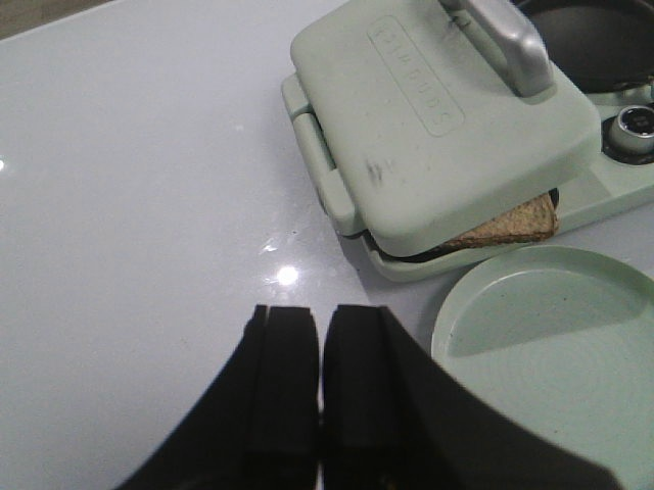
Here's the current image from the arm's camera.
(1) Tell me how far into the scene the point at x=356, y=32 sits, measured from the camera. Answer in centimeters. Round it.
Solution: Roughly 43cm
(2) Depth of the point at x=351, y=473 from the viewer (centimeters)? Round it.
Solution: Roughly 8cm
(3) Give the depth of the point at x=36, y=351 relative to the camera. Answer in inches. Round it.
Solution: Roughly 17in
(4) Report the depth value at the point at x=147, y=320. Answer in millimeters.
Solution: Roughly 436mm
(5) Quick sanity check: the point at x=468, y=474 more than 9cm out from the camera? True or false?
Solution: False
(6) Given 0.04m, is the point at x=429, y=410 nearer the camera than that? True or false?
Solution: False
